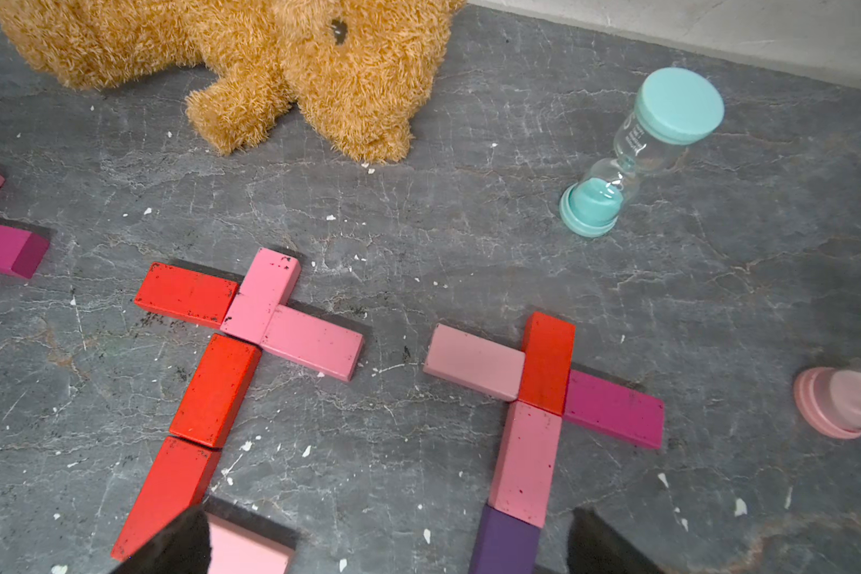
How far must the jaws travel forward to reach the level of the purple block at (x=501, y=572)? A rough figure will do.
=> 0.06m
Calculate the tool-frame translation, excluding approach, that aligns the gripper with the teddy bear at (x=258, y=54). A rough figure will do.
=> left by 0.10m, then up by 0.13m
can u tell if the pink foot block at (x=253, y=565) is left or right of gripper
=> left
is the upright teal hourglass at (x=639, y=150) left of the jaws
=> no
What left-right and up-down translation of the end effector aligns it with the purple block at (x=501, y=572), leaving depth alone? A rough figure will do.
=> right by 0.06m, then down by 0.11m
What distance along the pointing axis separates the jaws from the pink foot block at (x=253, y=565)? A rough figure will do.
=> 0.05m
What about the pink stem block at (x=525, y=461), within 0.34m of the jaw tips?
=> yes
What distance along the pointing axis separates the jaws from the teddy bear at (x=258, y=54)? A rough figure will do.
=> 0.25m
